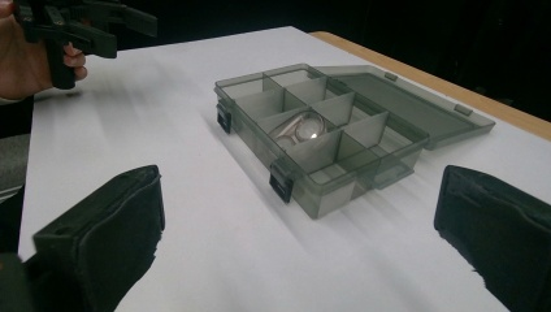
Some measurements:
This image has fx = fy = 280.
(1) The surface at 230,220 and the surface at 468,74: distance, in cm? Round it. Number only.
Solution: 133
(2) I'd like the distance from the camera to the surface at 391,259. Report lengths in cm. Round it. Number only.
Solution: 20
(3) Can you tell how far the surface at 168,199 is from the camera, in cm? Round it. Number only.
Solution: 24
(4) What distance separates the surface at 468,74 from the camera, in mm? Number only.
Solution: 1178
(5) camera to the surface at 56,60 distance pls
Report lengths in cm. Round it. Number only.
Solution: 33
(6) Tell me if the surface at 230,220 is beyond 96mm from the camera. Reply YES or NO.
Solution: YES
